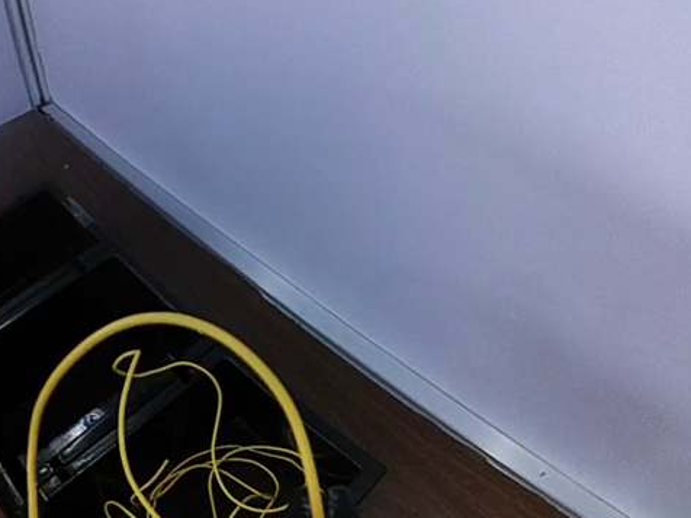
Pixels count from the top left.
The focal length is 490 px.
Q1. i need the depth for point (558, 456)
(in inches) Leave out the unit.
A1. 12.3

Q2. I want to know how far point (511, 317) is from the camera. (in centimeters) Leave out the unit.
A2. 28.3

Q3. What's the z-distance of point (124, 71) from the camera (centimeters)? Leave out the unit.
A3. 44.9

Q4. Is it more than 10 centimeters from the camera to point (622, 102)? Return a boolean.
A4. true

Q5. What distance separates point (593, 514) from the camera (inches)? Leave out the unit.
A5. 11.6

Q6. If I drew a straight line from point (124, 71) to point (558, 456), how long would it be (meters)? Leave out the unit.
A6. 0.526

